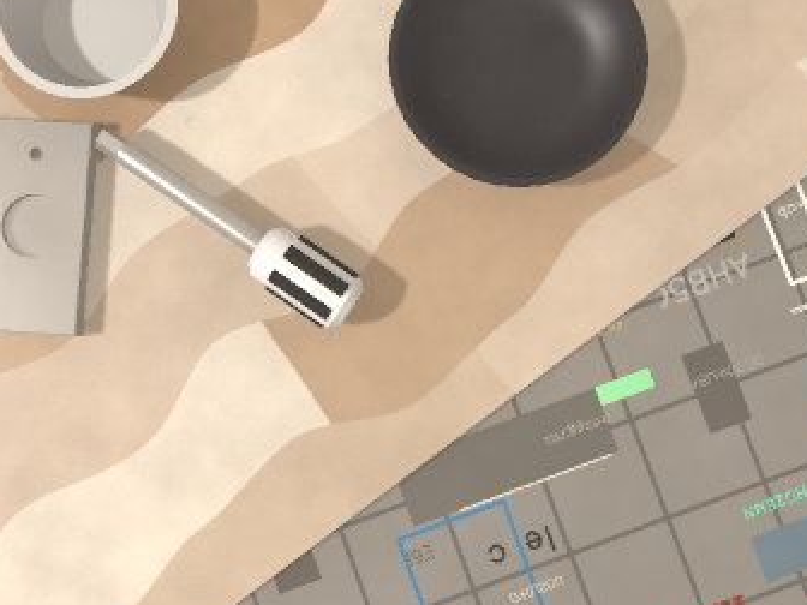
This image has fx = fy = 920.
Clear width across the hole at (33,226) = 0.024 m
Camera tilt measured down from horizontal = 88°
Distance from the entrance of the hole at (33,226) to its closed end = 0.003 m
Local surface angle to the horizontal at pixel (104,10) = 0°
